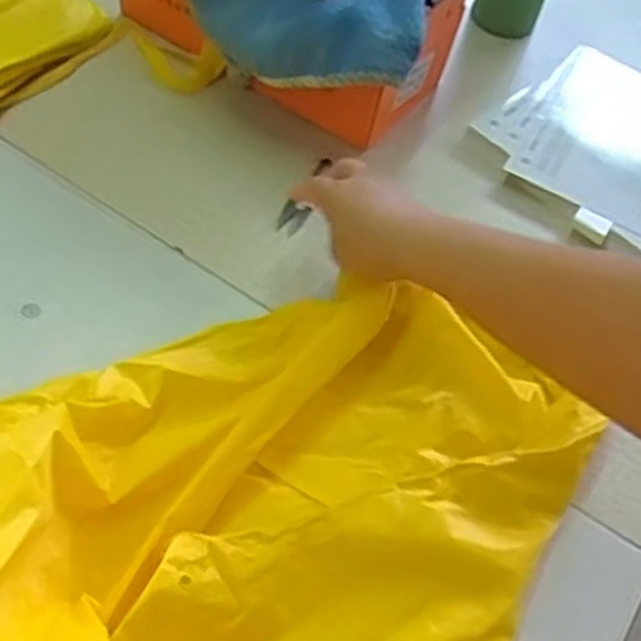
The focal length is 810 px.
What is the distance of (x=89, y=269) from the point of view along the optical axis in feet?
2.037

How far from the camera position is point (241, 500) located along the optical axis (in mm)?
532

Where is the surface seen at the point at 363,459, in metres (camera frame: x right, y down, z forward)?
(0.029, 0.096, 0.557)

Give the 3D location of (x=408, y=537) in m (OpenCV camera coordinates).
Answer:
(0.053, 0.132, 0.490)

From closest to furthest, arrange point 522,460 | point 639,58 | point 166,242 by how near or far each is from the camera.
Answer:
1. point 522,460
2. point 166,242
3. point 639,58

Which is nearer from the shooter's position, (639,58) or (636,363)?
(636,363)

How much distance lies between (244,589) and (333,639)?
59mm

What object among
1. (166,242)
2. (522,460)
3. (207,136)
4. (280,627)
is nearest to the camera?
(280,627)

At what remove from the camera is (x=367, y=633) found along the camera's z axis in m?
0.464

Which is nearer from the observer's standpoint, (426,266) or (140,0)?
(426,266)

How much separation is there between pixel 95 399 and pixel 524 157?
48.0 cm

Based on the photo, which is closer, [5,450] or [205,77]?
[5,450]

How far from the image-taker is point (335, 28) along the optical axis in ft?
2.159

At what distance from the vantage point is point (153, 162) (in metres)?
0.706

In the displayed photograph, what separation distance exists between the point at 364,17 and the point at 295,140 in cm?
14.1

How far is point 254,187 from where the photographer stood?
705mm

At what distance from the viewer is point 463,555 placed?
0.495 meters

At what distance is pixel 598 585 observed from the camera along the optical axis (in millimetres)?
548

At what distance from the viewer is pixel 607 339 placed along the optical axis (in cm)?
41.9

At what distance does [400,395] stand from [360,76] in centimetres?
26.1

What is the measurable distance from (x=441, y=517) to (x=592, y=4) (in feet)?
2.468

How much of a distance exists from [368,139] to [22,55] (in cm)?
32.0

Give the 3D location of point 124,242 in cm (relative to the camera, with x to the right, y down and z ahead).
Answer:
(-15.8, -6.2, 64.2)
